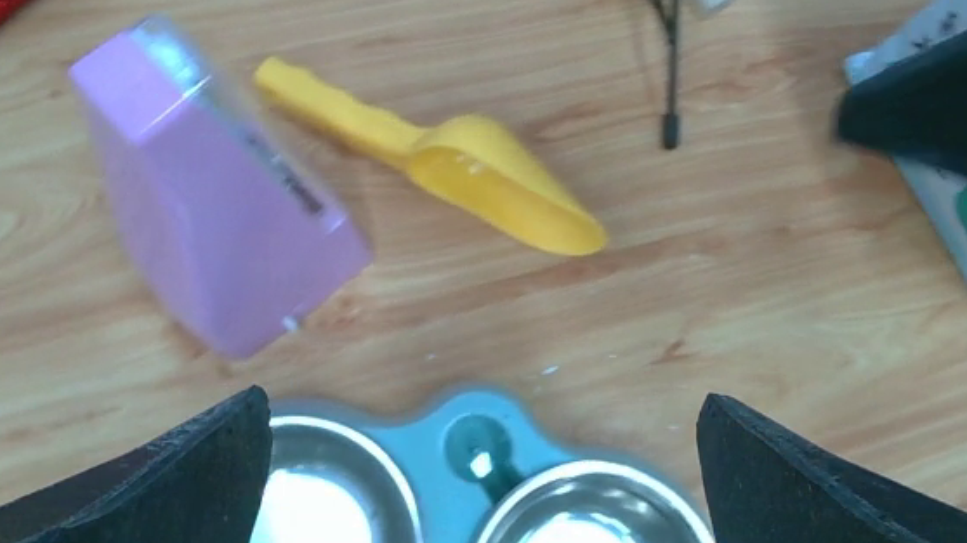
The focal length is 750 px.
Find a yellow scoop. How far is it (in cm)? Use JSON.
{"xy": [459, 158], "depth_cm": 41.6}
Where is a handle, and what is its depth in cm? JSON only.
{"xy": [311, 99], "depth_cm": 43.7}
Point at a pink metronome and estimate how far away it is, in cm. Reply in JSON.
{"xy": [245, 242], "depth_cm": 33.4}
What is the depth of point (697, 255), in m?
0.466
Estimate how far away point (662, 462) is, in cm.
43.5
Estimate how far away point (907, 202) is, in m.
0.487
